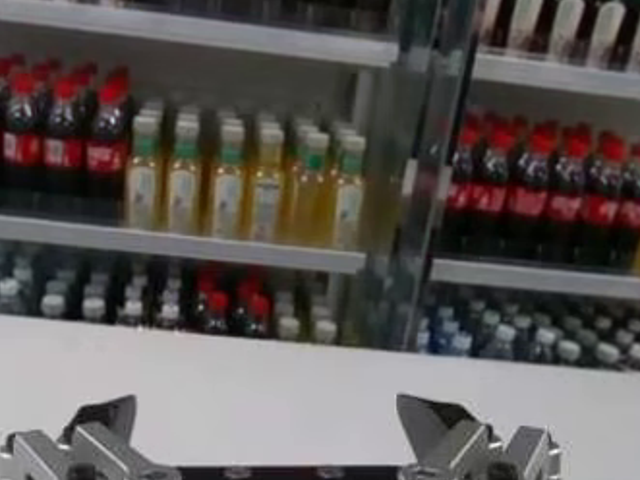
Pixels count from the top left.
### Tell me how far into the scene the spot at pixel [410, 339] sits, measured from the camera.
110.0 centimeters

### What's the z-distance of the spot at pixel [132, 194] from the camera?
108.0 centimeters

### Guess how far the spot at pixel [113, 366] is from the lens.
50.9 centimeters

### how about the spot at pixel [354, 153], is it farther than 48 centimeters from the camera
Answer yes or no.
yes

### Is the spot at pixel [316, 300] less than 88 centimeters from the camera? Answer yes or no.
no

